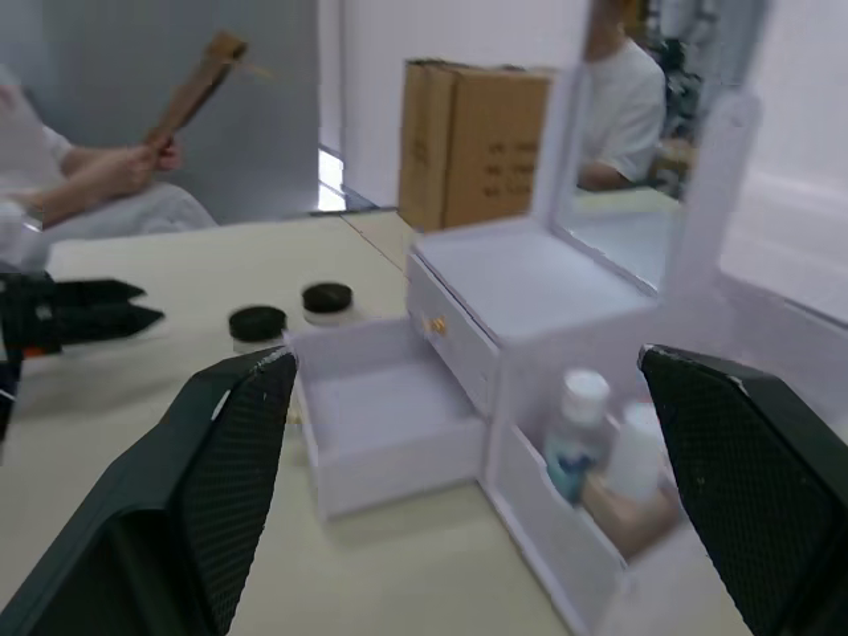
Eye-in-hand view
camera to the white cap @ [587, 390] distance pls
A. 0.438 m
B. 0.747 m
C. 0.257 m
C

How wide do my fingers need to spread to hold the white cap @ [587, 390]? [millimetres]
21 mm

